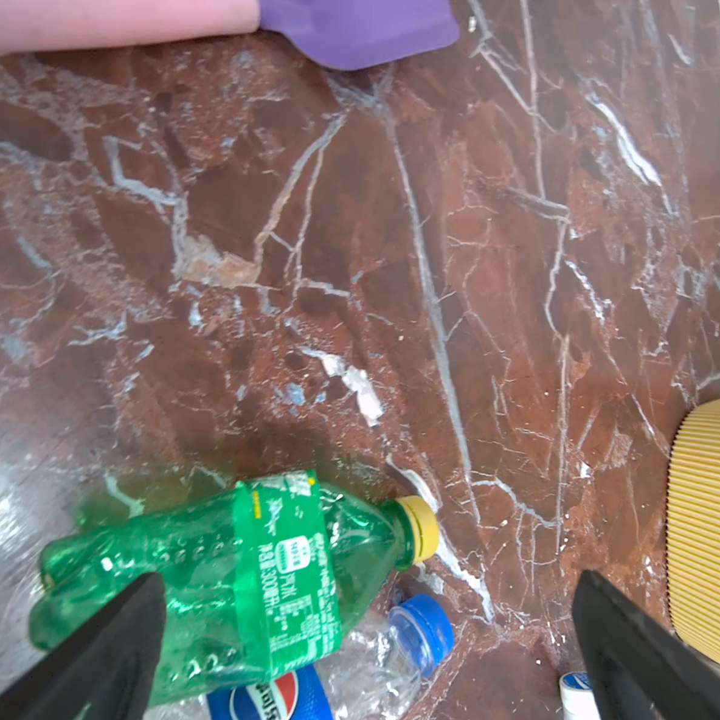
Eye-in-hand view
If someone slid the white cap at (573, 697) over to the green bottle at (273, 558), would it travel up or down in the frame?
Up.

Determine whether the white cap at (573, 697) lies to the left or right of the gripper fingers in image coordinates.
Right.

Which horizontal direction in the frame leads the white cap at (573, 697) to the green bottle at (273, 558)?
Left.

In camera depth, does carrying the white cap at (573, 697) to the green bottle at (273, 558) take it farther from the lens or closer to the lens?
Closer.

